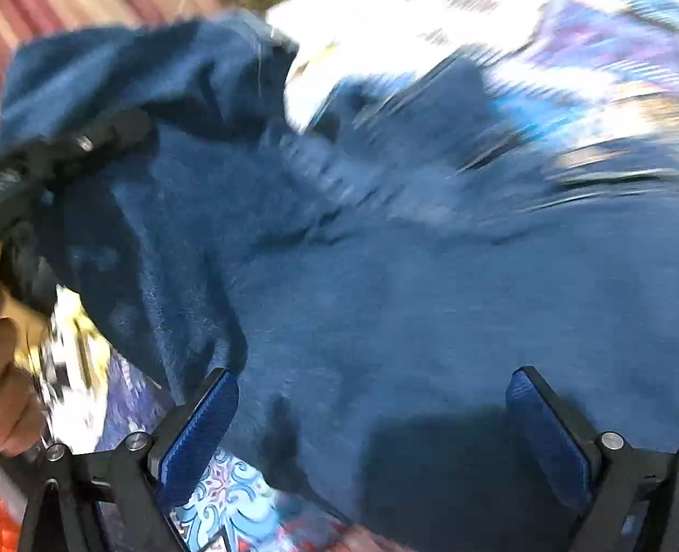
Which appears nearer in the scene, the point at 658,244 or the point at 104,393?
the point at 658,244

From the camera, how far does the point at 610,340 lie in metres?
0.118

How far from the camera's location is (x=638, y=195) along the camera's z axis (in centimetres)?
11.4

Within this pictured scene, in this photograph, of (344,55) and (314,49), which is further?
(314,49)

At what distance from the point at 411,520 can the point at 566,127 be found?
0.250 metres

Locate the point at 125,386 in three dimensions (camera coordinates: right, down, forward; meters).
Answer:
(-0.238, 0.120, 0.298)

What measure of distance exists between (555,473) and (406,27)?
0.489 m

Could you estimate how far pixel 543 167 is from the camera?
157mm

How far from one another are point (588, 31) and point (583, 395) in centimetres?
43.8

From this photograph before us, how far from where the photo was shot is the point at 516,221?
0.163 metres

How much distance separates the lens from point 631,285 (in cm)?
11.9

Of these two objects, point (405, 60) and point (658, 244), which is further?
point (405, 60)

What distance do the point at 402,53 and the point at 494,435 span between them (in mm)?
405

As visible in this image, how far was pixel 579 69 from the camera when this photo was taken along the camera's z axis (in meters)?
0.186

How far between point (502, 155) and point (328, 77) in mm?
257

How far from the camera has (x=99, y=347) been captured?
0.347 meters

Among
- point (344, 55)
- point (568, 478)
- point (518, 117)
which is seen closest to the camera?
point (568, 478)

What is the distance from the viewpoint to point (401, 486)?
0.419 feet

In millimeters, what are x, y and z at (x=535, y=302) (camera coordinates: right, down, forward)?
(97, 14, 146)

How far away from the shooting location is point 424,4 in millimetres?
355

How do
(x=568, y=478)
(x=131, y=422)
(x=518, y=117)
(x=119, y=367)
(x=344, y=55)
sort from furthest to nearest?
(x=344, y=55) > (x=119, y=367) > (x=131, y=422) > (x=518, y=117) > (x=568, y=478)

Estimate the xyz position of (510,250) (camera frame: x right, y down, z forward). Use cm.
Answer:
(9.2, -1.4, 16.4)

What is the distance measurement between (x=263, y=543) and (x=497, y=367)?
0.166 metres
